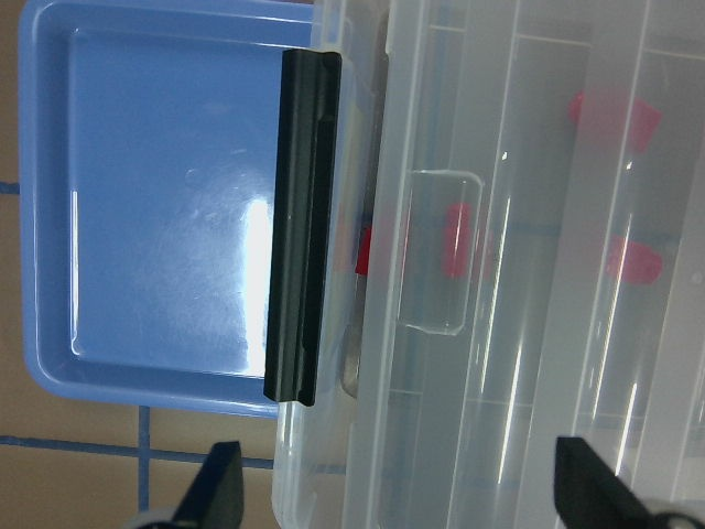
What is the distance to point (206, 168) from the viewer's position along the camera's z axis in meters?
0.42

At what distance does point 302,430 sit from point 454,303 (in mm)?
206

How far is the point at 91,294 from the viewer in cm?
44.7

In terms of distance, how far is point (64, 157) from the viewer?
42.3 centimetres

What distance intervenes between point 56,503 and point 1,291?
8.22 inches

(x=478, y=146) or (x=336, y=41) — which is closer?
(x=336, y=41)

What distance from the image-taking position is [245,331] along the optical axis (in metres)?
0.45

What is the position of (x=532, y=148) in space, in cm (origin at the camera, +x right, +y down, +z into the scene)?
(14.3, -9.6, 41.3)

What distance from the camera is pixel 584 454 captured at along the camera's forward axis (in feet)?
0.43

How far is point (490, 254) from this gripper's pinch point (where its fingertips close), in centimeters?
29.6

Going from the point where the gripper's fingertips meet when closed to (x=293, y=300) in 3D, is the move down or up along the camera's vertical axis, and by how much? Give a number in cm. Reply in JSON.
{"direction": "up", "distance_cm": 4.1}

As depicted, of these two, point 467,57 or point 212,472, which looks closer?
point 212,472

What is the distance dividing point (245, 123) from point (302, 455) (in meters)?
0.27

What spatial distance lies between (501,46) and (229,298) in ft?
0.99

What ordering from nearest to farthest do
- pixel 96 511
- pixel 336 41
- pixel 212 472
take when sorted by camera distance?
pixel 212 472, pixel 336 41, pixel 96 511

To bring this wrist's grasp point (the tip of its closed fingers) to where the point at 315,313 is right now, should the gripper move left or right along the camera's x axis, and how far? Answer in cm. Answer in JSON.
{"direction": "left", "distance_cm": 3.3}

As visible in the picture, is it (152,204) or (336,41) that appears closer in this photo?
(336,41)

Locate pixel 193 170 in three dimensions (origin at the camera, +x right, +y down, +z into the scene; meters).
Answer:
(-0.135, -0.080, 0.426)

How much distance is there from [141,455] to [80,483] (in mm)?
68

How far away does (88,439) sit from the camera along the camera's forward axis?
47.2cm

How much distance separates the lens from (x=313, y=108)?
0.787 feet

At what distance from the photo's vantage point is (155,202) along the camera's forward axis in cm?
43.2

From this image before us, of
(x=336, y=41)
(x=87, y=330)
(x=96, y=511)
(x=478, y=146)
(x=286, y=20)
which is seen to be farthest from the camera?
(x=96, y=511)

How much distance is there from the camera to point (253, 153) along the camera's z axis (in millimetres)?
422

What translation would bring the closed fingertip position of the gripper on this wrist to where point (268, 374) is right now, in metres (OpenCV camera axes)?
(-0.058, -0.001, 0.106)

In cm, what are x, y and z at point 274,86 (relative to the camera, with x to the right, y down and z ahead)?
(-6.5, -14.5, 41.2)

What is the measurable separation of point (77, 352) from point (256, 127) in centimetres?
25.5
